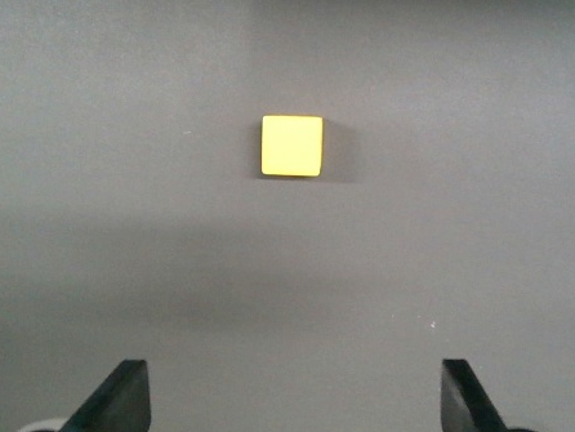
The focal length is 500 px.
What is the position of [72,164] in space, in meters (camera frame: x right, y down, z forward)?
(-0.211, -0.051, 0.502)

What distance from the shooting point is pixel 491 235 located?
0.48m

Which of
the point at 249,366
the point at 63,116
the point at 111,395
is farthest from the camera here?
the point at 249,366

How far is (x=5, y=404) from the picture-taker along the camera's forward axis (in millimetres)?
564

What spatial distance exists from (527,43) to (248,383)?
435 millimetres

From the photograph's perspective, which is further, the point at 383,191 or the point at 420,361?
the point at 420,361

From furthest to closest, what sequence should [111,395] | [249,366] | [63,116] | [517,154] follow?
[249,366] → [63,116] → [517,154] → [111,395]

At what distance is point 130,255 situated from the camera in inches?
20.30

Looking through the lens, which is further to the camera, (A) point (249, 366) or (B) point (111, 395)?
(A) point (249, 366)

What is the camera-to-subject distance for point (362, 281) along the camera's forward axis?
0.50 m

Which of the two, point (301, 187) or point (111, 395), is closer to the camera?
point (111, 395)

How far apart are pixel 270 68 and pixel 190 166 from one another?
12.2 cm

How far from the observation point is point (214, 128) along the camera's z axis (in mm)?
481

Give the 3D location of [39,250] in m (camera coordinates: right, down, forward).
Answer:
(-0.252, 0.035, 0.524)

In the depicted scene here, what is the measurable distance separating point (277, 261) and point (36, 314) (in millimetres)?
261

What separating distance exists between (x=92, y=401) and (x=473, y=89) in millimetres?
424

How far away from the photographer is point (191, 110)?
47.9cm

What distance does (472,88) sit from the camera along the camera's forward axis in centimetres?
45.0

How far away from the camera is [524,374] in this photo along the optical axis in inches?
19.81

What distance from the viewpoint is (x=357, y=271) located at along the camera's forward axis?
49.7 cm

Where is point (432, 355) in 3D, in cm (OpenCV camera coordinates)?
(14.9, 14.3, 50.8)

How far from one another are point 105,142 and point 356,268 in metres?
0.28

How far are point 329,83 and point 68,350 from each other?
38.7 cm
